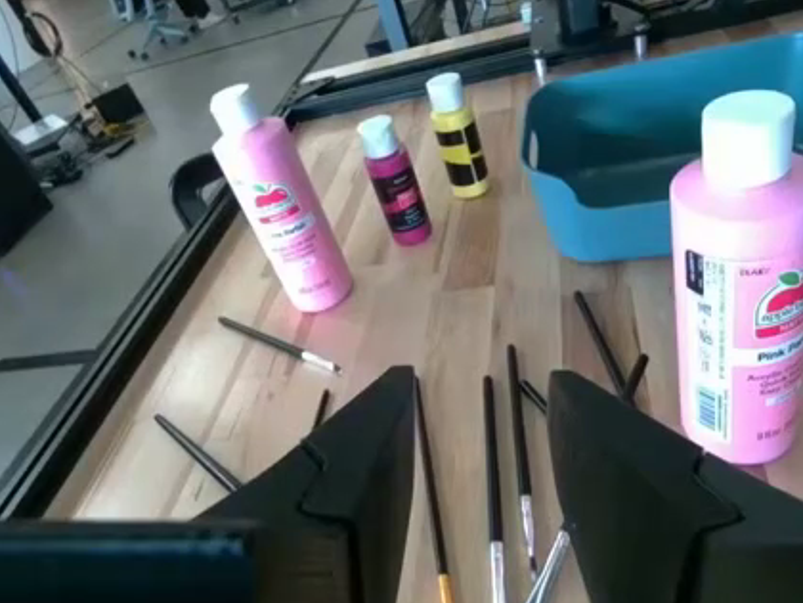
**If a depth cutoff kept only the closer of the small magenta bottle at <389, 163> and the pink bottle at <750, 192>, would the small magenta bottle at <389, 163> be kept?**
no

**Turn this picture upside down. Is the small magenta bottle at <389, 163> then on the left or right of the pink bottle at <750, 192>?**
right

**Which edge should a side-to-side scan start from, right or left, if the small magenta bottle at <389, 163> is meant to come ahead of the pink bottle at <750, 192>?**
left

